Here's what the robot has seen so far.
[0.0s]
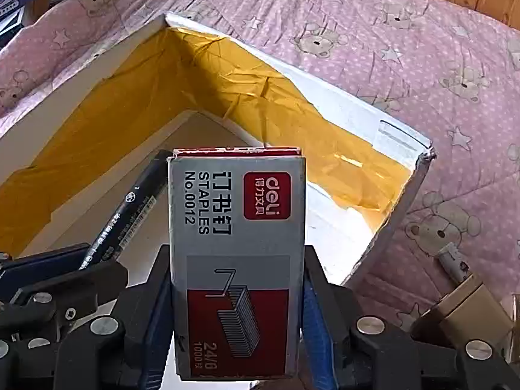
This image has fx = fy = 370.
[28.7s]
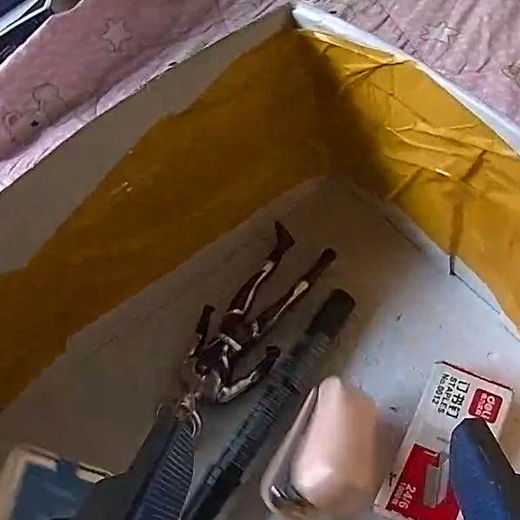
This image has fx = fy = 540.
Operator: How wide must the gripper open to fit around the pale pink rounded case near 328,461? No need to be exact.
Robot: approx. 45mm
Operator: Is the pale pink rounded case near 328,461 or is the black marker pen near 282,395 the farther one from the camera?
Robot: the black marker pen
